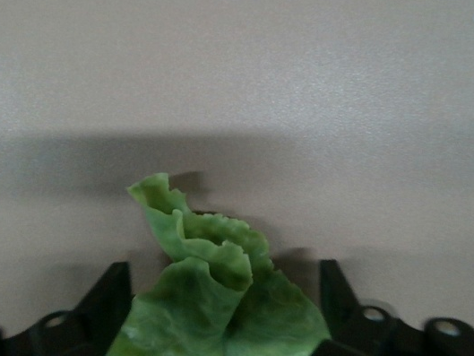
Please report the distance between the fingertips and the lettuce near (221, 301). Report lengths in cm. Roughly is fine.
Around 3 cm
